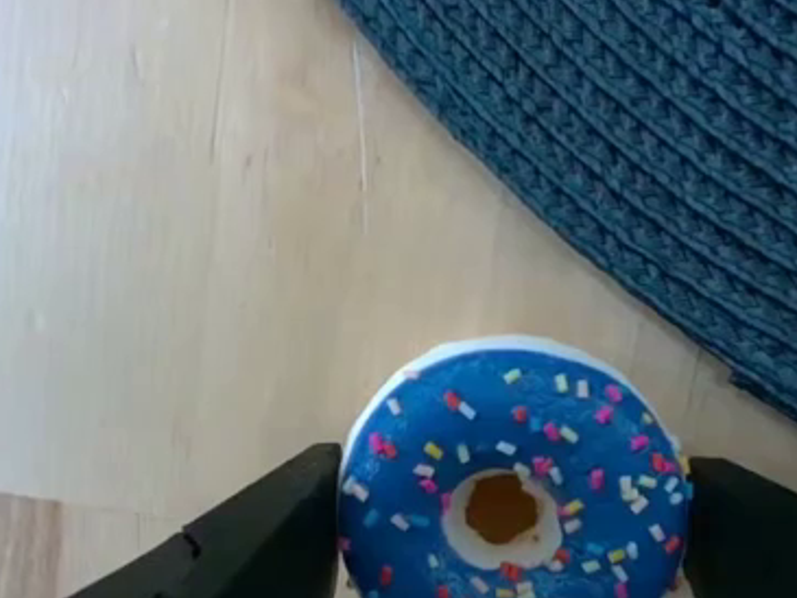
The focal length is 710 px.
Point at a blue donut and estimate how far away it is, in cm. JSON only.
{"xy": [503, 404], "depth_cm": 8.6}
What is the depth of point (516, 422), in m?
0.086
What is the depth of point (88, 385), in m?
0.112
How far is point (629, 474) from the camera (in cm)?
8.7
